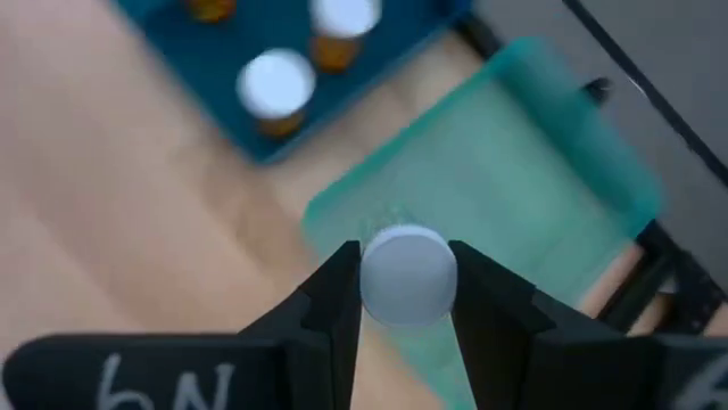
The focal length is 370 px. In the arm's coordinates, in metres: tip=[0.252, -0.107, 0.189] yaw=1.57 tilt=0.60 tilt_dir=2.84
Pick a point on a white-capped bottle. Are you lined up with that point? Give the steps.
White-capped bottle: at (406, 275)
Spot straight below the gripper: (399, 268)
Gap right in the image ~ -0.003 m
Gap up in the image ~ -0.002 m
Image right, in the arm's axes = (cos(yaw), sin(yaw)) = (cos(1.57), sin(1.57)) = (0.001, 1.000)
Image up, in the arm's axes = (-sin(yaw), cos(yaw)) = (-1.000, 0.001)
Move = gap right * image right + gap up * image up = -0.003 * (0.001, 1.000) + (-0.002) * (-1.000, 0.001) = (0.002, -0.003) m
Goal = tip + move = (0.252, -0.107) + (0.002, -0.003) = (0.254, -0.110) m
Length of the move = sqrt(0.002**2 + (-0.003)**2) = 0.004 m
Lined up (within 0.02 m)? 0.004 < 0.02, so yes
